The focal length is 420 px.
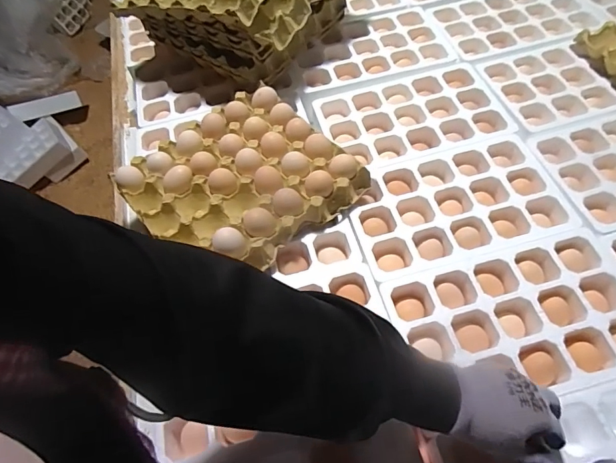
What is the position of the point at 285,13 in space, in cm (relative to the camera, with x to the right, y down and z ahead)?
(-3.8, -36.5, 71.2)

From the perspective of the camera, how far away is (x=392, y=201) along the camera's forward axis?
627 mm

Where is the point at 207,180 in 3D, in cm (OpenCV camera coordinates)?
(-15.0, -7.5, 63.4)

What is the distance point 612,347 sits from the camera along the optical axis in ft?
1.623

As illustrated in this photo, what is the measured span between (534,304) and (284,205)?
340 mm

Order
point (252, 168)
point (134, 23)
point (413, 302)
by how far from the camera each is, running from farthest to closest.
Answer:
point (134, 23) → point (252, 168) → point (413, 302)

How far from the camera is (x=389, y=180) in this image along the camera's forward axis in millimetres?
669

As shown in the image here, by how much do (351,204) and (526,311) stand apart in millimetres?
270

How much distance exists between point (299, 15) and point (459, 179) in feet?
1.261

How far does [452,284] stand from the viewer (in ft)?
1.870

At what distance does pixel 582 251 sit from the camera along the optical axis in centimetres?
57.6

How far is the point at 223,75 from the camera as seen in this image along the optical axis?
31.95 inches

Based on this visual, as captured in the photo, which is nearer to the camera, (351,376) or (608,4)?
(351,376)

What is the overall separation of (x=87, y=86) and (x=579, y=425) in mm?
2745

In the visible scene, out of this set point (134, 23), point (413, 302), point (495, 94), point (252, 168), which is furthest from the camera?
point (134, 23)

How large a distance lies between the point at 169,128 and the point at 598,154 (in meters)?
0.704

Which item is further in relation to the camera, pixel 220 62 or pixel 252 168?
pixel 220 62

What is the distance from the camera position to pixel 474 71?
780 millimetres

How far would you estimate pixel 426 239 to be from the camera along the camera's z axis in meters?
0.604

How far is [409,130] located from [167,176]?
1.307ft

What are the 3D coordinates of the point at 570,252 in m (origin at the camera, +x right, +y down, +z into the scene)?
(0.358, 0.029, 0.578)

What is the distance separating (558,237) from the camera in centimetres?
57.1
